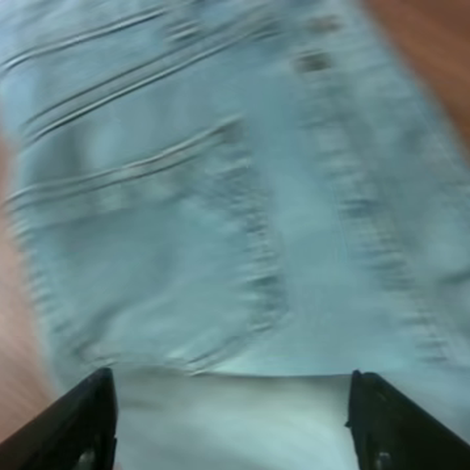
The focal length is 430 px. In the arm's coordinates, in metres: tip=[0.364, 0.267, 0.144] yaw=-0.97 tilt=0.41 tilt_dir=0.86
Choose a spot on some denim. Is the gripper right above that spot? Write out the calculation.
Denim: pixel (275, 243)
Where the gripper would land: (273, 285)
Offset right in the image ≈ 0.001 m
Offset up in the image ≈ 0.025 m
Image right, in the arm's axes = (cos(yaw), sin(yaw)) = (cos(-0.97), sin(-0.97)) = (0.565, -0.825)
Image up, in the arm's axes = (-sin(yaw), cos(yaw)) = (0.825, 0.565)
Move = offset right × image right + offset up × image up = 0.001 × (0.565, -0.825) + 0.025 × (0.825, 0.565) = (0.021, 0.013) m
Target = tip + move = (0.364, 0.267) + (0.021, 0.013) = (0.385, 0.280) m
Distance to move = √(0.021² + 0.013²) = 0.025 m
Lined up (within 0.02 m)? 0.025 ≥ 0.02, so no
